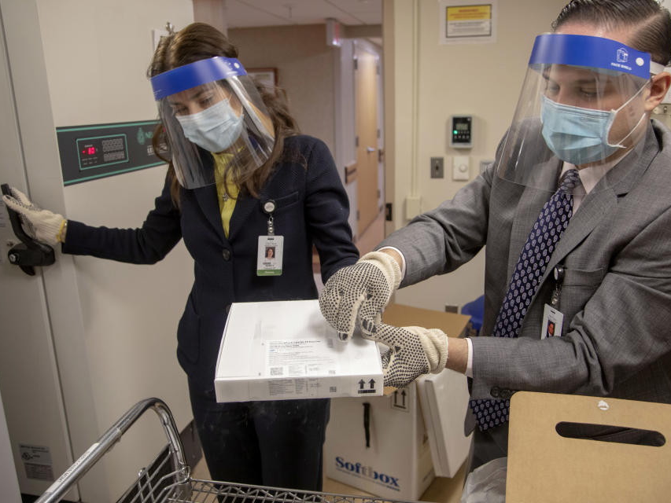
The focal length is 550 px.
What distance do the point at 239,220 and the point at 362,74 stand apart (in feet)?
18.6

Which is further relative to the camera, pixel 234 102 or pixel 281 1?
pixel 281 1

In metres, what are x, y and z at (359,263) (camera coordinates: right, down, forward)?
(0.04, 0.02, 1.03)

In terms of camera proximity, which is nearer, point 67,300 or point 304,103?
point 67,300

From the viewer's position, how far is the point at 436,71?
9.08ft

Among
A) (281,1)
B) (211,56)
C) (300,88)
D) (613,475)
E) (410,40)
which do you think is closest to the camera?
(613,475)

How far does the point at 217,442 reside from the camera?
4.91ft

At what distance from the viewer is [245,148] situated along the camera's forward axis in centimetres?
138

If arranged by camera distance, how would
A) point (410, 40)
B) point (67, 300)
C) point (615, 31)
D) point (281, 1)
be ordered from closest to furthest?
1. point (615, 31)
2. point (67, 300)
3. point (410, 40)
4. point (281, 1)

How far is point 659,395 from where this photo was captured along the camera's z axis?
96 cm

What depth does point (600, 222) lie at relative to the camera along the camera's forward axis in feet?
3.04

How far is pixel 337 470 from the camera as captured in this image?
2313 mm

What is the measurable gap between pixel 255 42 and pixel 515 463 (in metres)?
5.81

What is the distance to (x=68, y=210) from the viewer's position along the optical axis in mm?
1692

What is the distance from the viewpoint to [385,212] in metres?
3.01

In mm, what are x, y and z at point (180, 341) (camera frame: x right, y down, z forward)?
(-422, 246, 1516)

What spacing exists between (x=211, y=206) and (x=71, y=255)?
61 cm

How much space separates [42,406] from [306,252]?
3.73 feet

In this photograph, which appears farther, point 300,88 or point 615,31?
point 300,88

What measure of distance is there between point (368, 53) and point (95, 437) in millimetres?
6124

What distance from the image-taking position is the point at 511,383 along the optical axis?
0.92 metres

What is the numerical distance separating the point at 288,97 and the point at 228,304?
605mm

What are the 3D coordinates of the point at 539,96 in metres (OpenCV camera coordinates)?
(0.38, -0.29, 1.03)
